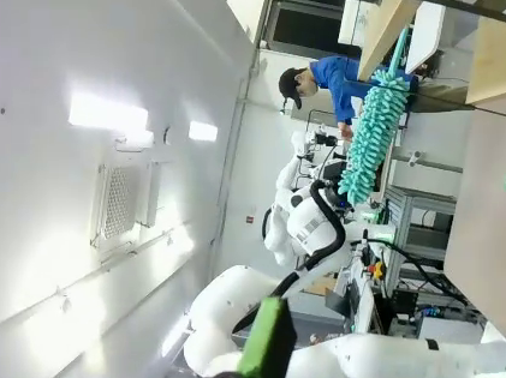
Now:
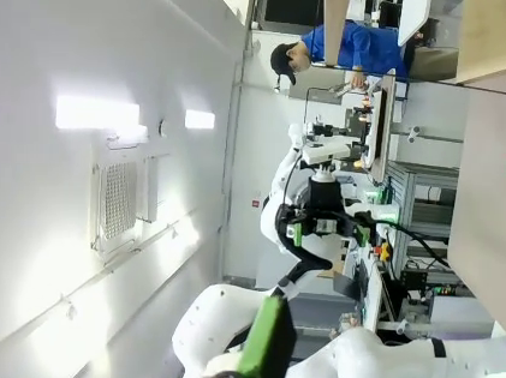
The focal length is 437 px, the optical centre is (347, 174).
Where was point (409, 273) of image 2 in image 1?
[401, 292]
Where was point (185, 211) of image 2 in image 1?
[181, 220]
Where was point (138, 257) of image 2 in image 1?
[134, 259]
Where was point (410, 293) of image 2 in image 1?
[398, 315]
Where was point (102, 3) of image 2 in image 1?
[123, 7]
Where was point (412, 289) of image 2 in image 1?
[401, 313]
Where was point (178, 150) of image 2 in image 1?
[180, 159]
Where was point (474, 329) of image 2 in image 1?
hidden
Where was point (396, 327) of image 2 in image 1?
hidden
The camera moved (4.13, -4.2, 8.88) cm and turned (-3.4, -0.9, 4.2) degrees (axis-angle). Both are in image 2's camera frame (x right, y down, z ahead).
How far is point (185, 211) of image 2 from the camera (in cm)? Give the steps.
Match in image 1: (181, 220)
Lens distortion: too large to triangulate
Estimated depth ≈ 429.2 cm
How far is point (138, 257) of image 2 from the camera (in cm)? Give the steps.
Match in image 1: (134, 259)
Lens distortion: too large to triangulate
Estimated depth ≈ 321.5 cm
